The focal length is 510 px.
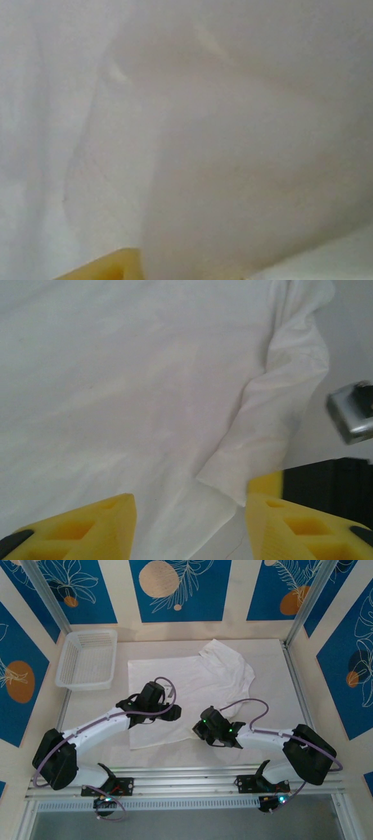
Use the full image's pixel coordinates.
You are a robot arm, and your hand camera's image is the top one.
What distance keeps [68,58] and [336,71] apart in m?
0.08

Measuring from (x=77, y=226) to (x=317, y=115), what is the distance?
4.09 inches

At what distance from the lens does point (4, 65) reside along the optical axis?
16.6 cm

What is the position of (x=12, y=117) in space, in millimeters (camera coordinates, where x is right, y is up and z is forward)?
(-62, 8, 176)

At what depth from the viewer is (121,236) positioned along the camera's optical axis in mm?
153

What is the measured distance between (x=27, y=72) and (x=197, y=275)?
102mm

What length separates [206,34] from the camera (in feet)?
0.34

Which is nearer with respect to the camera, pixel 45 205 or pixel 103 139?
pixel 103 139

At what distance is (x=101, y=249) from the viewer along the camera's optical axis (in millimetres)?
164

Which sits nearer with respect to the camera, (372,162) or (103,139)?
(372,162)

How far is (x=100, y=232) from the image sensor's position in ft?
0.53

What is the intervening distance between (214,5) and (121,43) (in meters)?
0.03

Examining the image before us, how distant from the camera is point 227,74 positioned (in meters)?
0.10

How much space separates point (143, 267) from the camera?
85mm

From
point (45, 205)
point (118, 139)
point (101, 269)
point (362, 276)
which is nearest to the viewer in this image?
point (101, 269)

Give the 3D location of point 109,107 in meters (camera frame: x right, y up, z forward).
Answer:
(-0.020, 0.009, 0.134)

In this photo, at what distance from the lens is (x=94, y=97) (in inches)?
5.43

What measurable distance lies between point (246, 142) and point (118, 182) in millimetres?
52

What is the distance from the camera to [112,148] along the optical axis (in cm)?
13.8

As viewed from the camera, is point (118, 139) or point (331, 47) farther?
point (118, 139)

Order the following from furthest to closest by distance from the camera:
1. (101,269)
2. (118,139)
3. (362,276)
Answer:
(118,139) → (362,276) → (101,269)

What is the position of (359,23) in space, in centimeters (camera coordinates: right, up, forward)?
(2.8, 1.9, 8.4)

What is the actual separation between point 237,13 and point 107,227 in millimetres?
85
